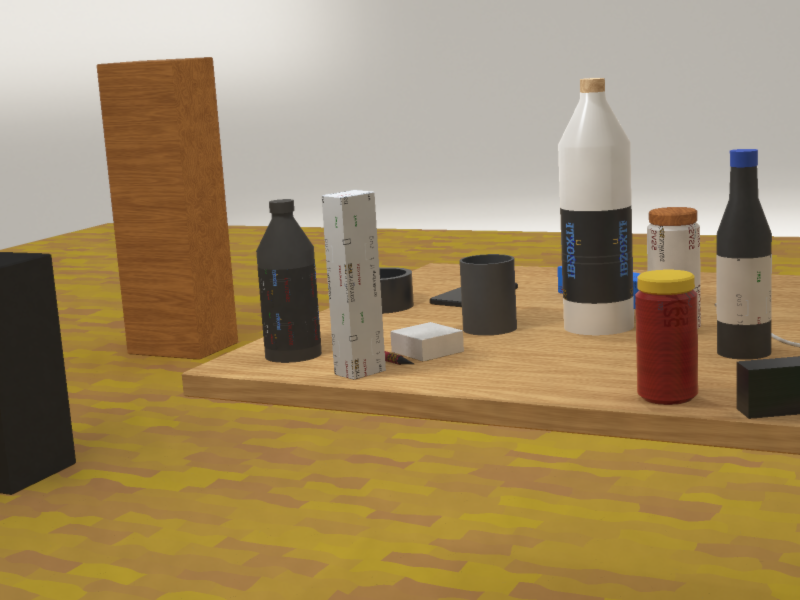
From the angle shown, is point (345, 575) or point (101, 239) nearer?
point (345, 575)

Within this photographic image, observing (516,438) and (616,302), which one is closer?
(616,302)

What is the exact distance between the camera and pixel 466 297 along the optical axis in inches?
62.86

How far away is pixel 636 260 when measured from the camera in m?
5.60

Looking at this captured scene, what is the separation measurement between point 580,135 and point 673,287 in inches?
13.46

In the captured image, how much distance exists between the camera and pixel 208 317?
4358 millimetres

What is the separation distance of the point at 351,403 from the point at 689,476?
175.7 centimetres

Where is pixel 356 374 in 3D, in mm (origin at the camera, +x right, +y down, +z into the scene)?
(-49, 84, 1427)

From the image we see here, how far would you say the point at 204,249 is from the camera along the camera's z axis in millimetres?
4319

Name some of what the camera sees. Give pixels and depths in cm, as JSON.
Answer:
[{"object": "box", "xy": [354, 283], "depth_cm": 140.9}]

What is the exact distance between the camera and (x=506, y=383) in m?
1.38

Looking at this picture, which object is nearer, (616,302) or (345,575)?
(616,302)

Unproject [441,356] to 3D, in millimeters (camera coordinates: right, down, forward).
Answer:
(49, 67, 1500)

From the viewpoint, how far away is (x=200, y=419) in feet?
11.96

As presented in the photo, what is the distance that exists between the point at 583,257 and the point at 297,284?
0.35 meters

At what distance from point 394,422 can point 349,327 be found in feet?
6.96

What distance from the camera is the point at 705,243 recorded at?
5906 millimetres

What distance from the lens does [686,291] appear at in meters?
1.24
